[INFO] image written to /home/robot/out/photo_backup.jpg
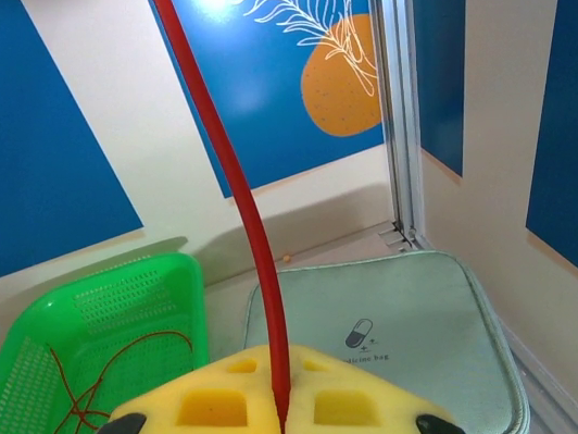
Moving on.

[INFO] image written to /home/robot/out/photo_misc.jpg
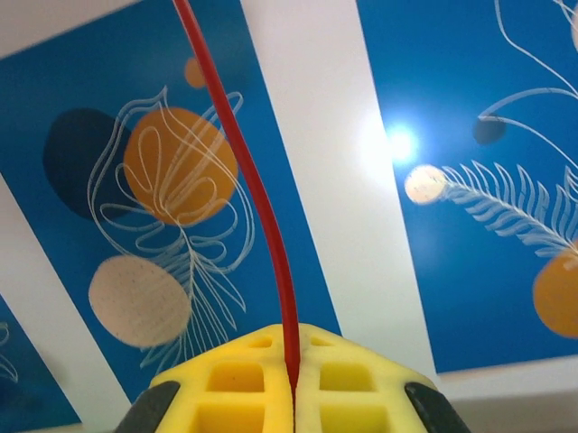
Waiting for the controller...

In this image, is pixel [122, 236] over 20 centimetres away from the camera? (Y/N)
Y
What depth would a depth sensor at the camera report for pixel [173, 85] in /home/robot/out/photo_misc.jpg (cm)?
44.2 centimetres
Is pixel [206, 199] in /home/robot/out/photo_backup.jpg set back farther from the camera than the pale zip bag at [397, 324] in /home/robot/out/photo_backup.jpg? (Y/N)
Y
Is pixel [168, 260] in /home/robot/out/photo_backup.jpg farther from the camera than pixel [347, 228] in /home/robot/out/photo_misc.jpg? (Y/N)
Y
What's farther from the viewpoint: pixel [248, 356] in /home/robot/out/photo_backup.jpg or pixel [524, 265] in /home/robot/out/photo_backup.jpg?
pixel [524, 265] in /home/robot/out/photo_backup.jpg
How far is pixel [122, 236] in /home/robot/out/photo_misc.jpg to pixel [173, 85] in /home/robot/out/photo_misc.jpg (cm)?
23.6 centimetres
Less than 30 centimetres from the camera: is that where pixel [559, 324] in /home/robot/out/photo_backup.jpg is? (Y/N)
N
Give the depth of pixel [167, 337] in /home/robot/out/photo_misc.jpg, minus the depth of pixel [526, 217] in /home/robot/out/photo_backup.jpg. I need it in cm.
14.7 centimetres
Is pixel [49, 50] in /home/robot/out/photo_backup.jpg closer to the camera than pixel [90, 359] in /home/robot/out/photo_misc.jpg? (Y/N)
Y
